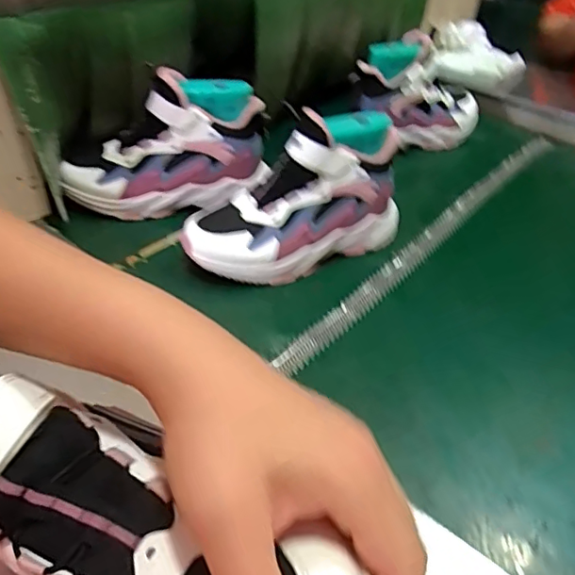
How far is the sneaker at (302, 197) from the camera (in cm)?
61.3
